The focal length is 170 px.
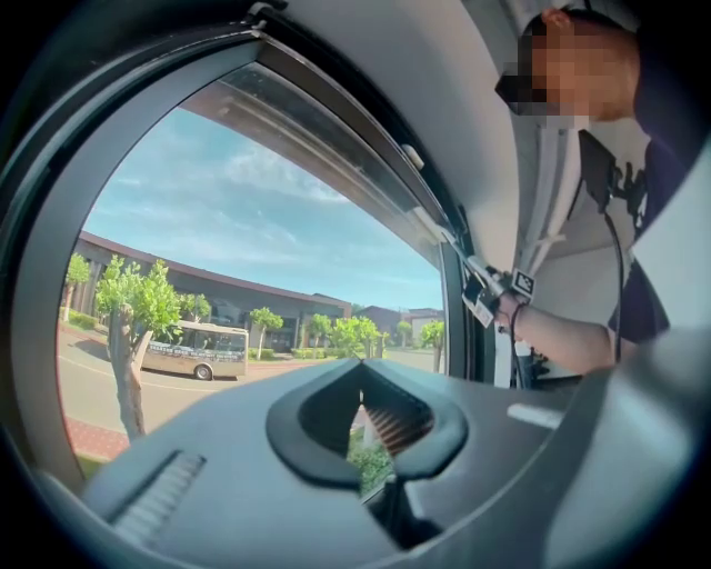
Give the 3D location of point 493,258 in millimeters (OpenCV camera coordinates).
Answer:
(894, -165, 931)

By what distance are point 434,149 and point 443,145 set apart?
0.092ft

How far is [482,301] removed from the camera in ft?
1.142

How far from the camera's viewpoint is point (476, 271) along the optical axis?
389mm

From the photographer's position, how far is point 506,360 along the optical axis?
1.737 metres

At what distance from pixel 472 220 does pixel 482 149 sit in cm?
35.1

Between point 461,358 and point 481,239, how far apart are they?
629 mm

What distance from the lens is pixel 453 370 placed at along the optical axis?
499 millimetres

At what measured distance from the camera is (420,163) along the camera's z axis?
0.311m

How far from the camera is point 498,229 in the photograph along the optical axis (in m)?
0.660

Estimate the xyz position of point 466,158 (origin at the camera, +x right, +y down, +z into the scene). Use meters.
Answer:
(0.320, -0.371, 0.381)

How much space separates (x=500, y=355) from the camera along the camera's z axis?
179.0 cm

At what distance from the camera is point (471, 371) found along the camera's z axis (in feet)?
1.569

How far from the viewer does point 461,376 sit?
0.485 m

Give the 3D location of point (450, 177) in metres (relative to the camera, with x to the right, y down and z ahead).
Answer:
(0.300, -0.346, 0.455)
